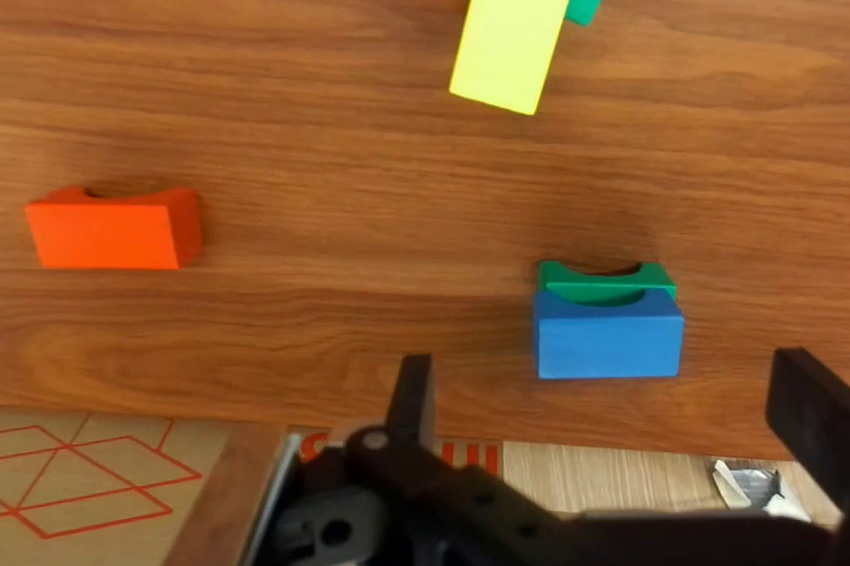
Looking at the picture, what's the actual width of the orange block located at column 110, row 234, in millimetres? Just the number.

33

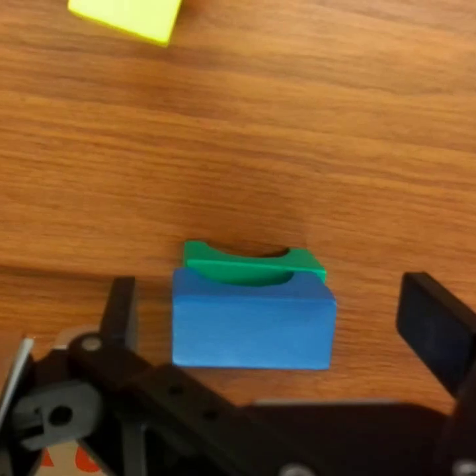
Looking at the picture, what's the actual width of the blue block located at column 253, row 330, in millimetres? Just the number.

34

